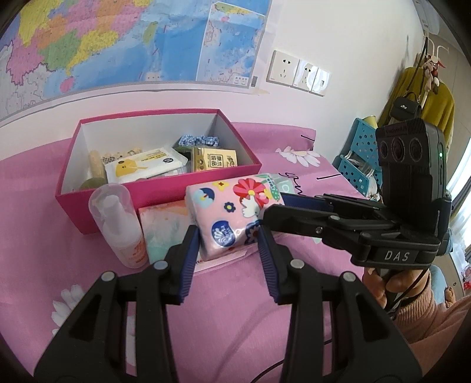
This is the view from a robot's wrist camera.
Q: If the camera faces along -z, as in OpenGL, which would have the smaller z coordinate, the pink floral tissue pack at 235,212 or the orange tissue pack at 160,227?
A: the orange tissue pack
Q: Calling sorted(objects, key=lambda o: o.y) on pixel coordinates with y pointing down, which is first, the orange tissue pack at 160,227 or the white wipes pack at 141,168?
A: the white wipes pack
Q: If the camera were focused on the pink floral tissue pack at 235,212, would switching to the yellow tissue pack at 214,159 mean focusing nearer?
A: no
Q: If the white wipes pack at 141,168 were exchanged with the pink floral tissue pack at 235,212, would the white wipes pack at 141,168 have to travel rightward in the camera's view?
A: yes
